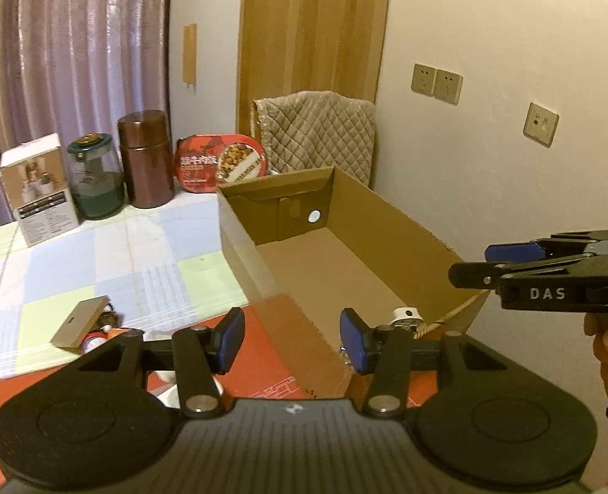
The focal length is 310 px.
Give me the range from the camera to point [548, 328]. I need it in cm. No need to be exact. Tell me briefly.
Approximately 67 cm.

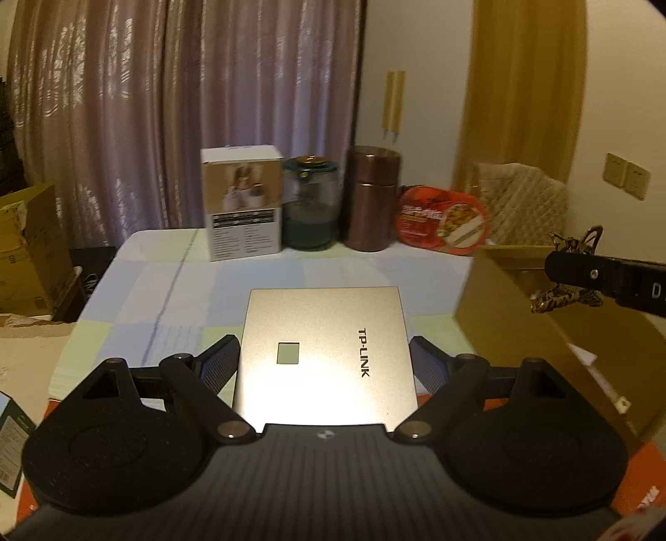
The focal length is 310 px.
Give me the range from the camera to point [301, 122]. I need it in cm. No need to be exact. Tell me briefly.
Approximately 128 cm.

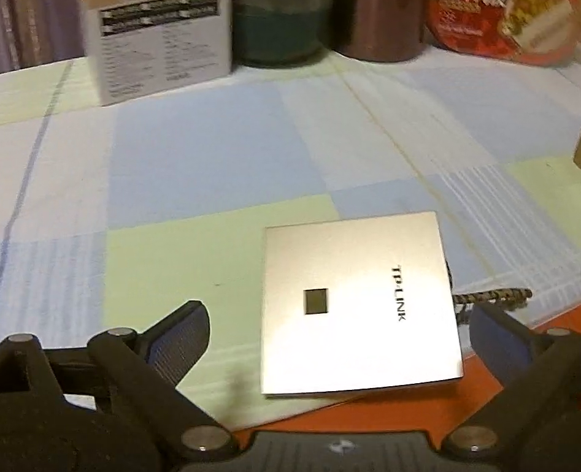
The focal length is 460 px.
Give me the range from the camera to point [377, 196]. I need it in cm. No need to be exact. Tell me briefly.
Approximately 30 cm.

